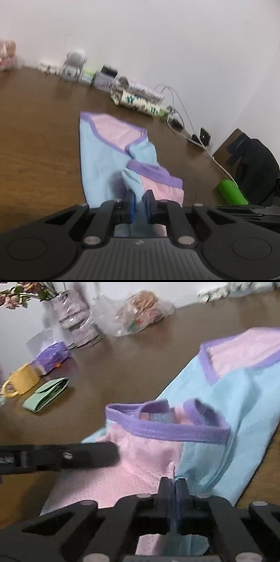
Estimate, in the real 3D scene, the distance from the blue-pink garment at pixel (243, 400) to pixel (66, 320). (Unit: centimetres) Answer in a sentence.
As the crow flies, the blue-pink garment at pixel (243, 400) to pixel (66, 320) is 95.7 cm.

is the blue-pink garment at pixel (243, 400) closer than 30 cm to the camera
yep

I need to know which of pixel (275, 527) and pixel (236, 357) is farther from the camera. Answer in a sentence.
Between pixel (275, 527) and pixel (236, 357), the more distant from the lens is pixel (236, 357).

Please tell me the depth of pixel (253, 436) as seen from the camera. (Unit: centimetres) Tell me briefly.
The picture puts pixel (253, 436) at a depth of 19.0 cm.

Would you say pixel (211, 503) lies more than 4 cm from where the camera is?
yep

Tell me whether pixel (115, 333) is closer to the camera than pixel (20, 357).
yep

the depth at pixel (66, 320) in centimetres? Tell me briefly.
In camera coordinates, pixel (66, 320) has a depth of 99.0 cm.

